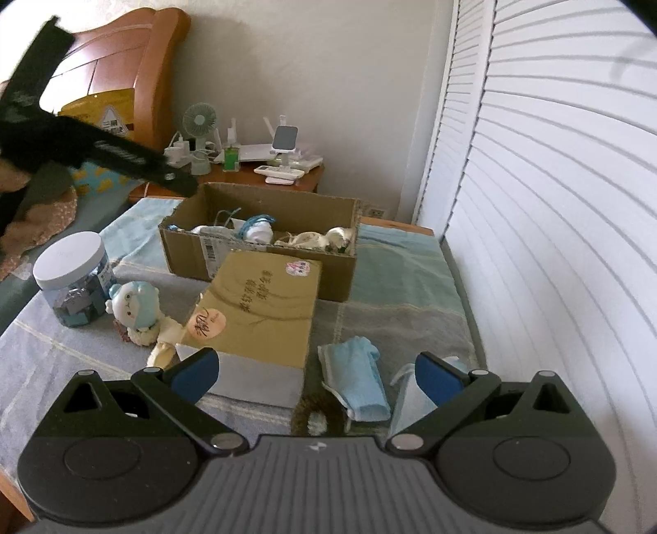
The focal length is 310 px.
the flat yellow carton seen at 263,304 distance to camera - 0.24m
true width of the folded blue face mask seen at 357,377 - 0.04m
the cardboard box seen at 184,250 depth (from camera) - 0.32m
